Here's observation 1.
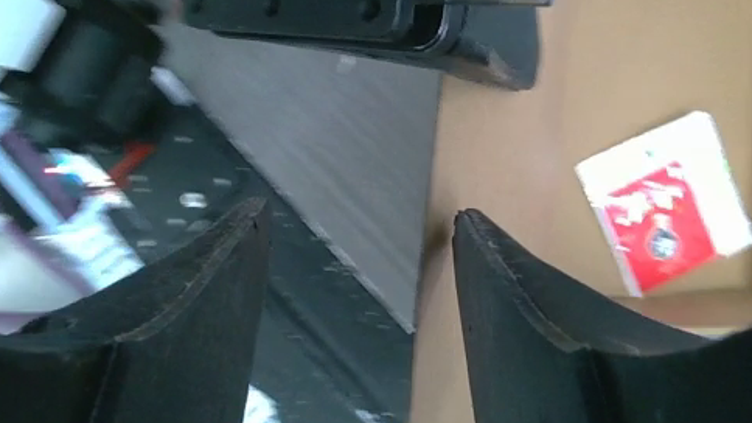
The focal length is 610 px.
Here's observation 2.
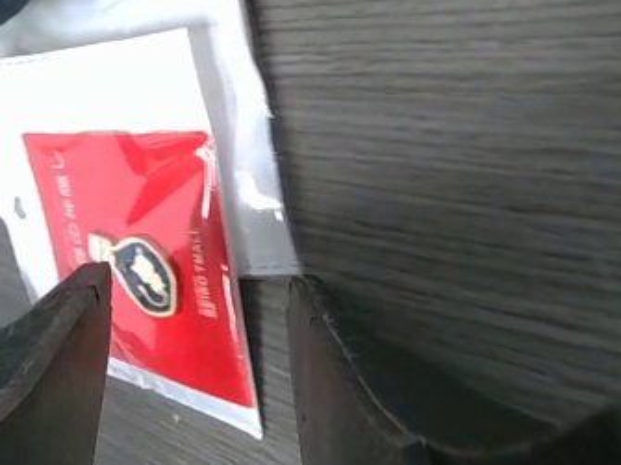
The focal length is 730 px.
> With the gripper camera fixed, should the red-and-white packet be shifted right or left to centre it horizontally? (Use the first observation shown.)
left
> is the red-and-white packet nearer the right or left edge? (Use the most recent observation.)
left
